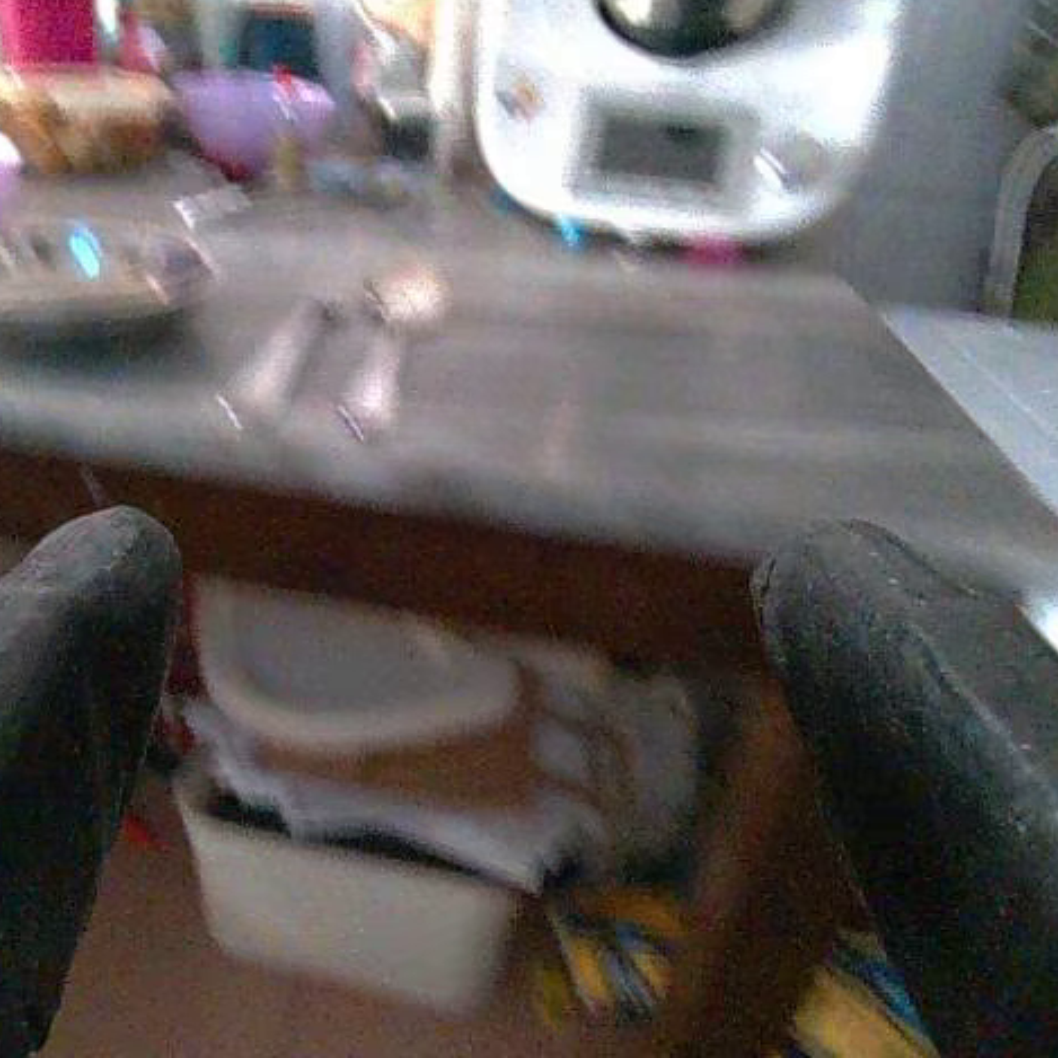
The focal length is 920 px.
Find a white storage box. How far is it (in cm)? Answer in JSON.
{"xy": [411, 932], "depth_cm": 83.2}
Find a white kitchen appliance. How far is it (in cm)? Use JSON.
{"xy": [738, 138], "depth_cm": 63.3}
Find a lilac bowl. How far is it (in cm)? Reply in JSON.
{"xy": [231, 104], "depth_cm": 75.9}
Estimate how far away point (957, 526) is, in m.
0.32
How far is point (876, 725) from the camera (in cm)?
7.6
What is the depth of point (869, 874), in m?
0.08
